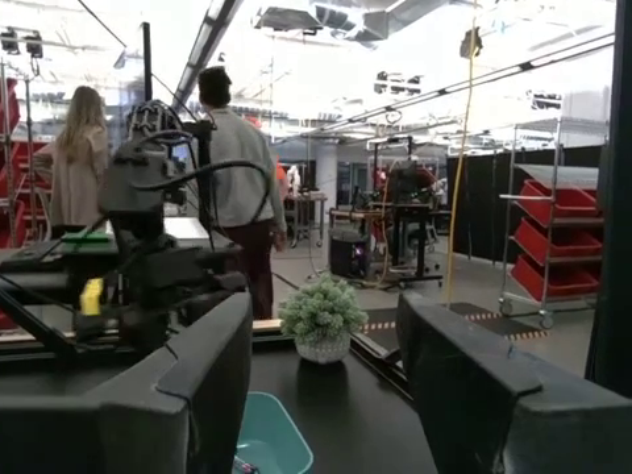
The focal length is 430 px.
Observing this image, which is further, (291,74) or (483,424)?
(291,74)

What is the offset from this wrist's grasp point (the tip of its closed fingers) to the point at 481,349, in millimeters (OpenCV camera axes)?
(26, 0, -35)

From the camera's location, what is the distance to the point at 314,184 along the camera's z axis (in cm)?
546.0

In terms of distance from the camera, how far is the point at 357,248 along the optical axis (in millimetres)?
4792

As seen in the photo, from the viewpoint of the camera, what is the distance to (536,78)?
174.78 inches

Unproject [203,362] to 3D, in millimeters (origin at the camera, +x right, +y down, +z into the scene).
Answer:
(-18, 20, 67)

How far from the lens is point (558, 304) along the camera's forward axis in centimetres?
362.3

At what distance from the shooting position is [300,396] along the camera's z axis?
0.609 metres

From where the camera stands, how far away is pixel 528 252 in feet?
12.241

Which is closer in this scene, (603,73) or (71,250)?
(71,250)

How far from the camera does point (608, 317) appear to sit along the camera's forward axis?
42.60 inches

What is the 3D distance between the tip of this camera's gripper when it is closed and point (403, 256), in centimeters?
476.4

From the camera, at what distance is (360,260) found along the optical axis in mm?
4783

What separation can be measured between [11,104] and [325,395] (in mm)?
2504

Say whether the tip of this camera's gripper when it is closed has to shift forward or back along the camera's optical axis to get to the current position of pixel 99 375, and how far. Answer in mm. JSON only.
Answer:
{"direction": "forward", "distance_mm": 524}

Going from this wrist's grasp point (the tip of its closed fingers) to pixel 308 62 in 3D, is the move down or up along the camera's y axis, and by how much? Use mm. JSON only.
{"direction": "up", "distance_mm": 2089}

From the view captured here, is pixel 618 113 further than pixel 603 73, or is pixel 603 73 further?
pixel 603 73

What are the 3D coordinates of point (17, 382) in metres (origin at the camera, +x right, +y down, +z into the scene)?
(-0.443, 0.216, 0.592)

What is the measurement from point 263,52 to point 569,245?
370.1 cm

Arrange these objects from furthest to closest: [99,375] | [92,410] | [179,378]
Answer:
1. [99,375]
2. [179,378]
3. [92,410]

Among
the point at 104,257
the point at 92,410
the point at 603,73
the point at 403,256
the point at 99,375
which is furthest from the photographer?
the point at 403,256

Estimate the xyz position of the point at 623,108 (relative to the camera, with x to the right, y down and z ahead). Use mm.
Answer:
(712, -299, 1047)

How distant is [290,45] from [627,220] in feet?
15.213

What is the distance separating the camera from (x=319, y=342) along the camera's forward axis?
675mm

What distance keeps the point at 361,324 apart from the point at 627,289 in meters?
0.750

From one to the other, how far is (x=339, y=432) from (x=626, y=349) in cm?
89.9

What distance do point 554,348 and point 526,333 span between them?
0.919 ft
